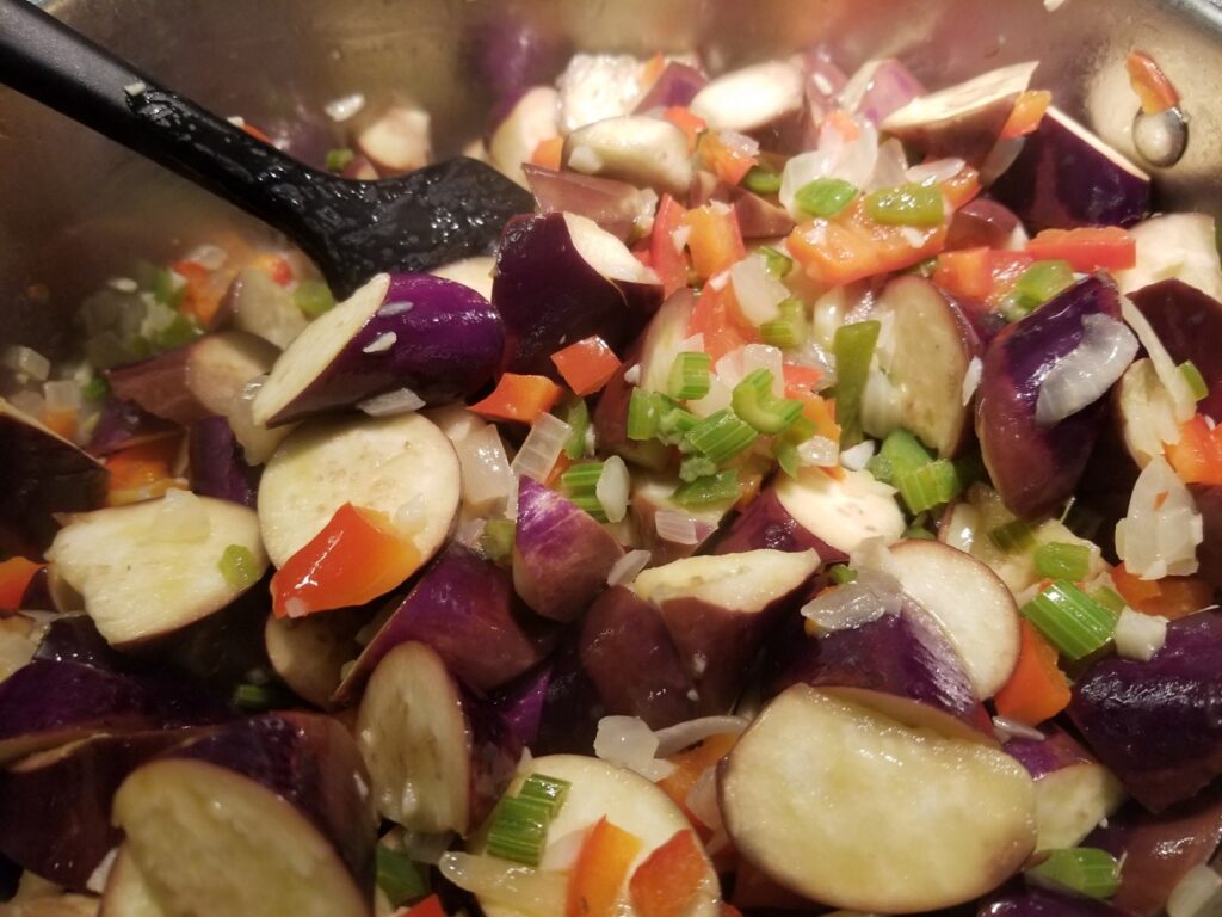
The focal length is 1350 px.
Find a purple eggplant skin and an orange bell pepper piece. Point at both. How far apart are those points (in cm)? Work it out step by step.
Purple eggplant skin: pixel (1016, 397), depth ≈ 26.7 cm
Orange bell pepper piece: pixel (344, 565), depth ≈ 26.0 cm
Gap across the image ≈ 13.6 cm
Depth gap = 26.7 - 26.0 = 0.7 cm
Straight-line distance = √(gap across the image² + depth gap²) = √(13.6² + 0.7²) = 13.6 cm
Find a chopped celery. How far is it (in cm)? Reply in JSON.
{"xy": [852, 375], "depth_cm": 30.0}
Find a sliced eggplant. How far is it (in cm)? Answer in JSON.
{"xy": [386, 350], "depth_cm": 27.1}
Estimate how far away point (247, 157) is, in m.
0.313
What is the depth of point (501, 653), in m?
0.266
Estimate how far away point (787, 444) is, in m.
0.285
